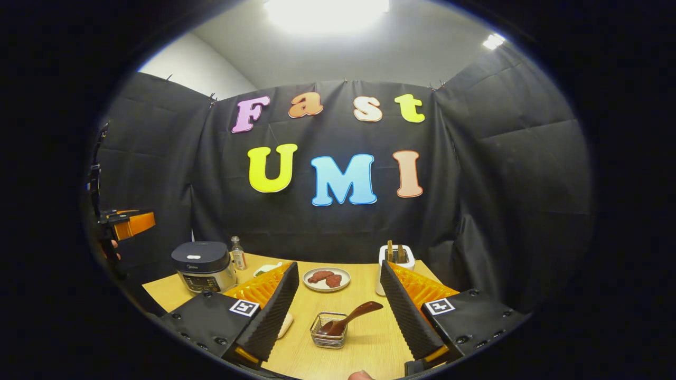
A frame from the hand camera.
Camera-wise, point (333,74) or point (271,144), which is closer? point (271,144)
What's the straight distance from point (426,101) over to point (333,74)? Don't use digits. two hundred six centimetres
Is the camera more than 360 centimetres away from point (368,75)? no
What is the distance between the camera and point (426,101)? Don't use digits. one hundred one centimetres
